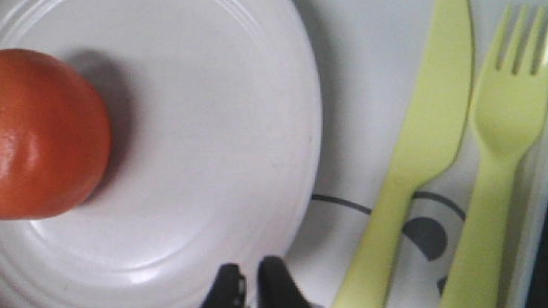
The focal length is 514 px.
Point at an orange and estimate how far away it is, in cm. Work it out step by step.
Pixel: (16, 134)
Endpoints: (18, 49), (18, 219)
Size in the image = 219 - 49 = 170 px
Actual size ≈ 6.6 cm
Distance = focal length · actual size / size in the image = 514 · 6.6 / 170 = 20.0 cm
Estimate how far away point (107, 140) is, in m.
0.216
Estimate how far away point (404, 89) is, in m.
0.207
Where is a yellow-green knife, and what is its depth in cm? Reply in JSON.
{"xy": [408, 172], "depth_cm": 20.0}
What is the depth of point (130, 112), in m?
0.240
